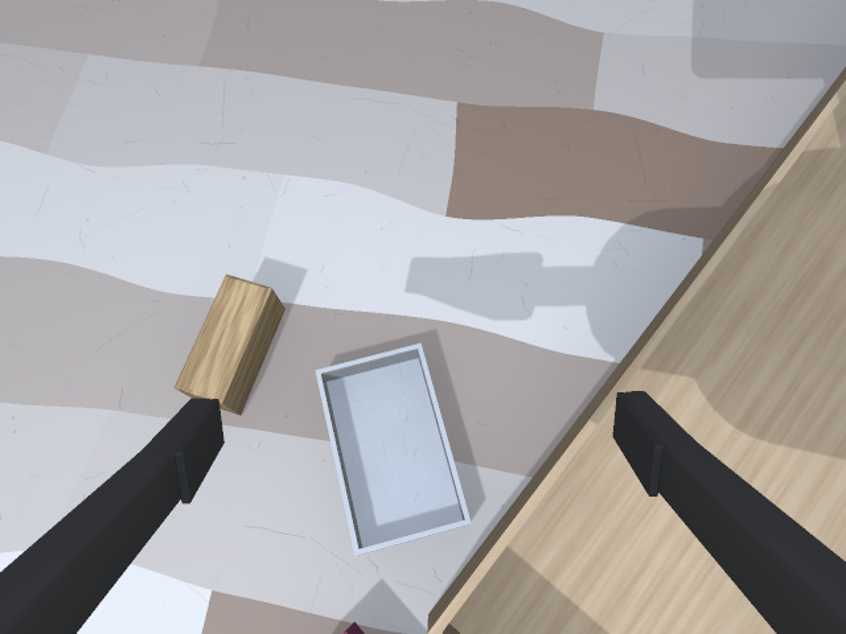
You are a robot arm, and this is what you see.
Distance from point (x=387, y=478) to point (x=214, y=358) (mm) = 79 mm
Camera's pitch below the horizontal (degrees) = 70°
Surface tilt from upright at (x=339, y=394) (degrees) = 90°
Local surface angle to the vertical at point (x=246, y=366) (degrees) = 0°
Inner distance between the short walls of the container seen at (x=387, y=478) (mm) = 65 mm
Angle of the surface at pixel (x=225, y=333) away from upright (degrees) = 90°
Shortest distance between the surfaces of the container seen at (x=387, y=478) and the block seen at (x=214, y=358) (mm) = 25 mm
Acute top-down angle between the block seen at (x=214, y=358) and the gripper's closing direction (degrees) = 71°
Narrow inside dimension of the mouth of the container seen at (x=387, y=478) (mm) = 38 mm
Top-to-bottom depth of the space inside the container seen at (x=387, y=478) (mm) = 13 mm
